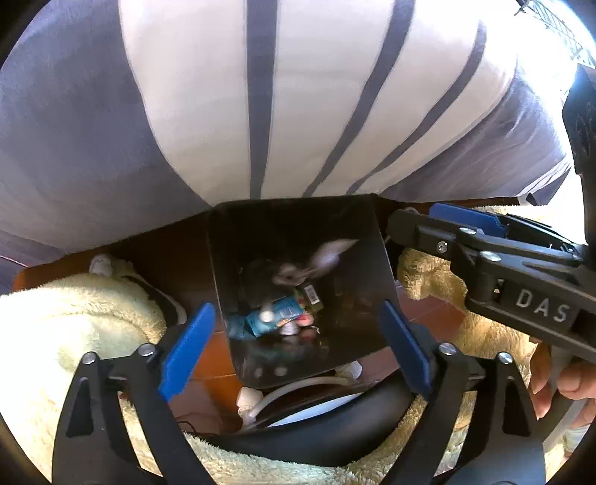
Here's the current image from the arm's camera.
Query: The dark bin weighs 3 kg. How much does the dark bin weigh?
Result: The dark bin weighs 3 kg.
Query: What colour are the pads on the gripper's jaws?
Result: The pads are blue.
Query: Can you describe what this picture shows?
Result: A hand-held gripper with blue pads is held over a dark bin containing some rubbish, with striped fabric above it and fluffy cream fabric around it.
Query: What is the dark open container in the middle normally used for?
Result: It is normally used for holding rubbish.
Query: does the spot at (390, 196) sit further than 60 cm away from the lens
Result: no
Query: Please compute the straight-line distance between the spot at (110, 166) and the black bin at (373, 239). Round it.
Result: 26 cm
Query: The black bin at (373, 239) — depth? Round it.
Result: 27 cm
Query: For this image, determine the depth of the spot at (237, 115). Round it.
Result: 8 cm
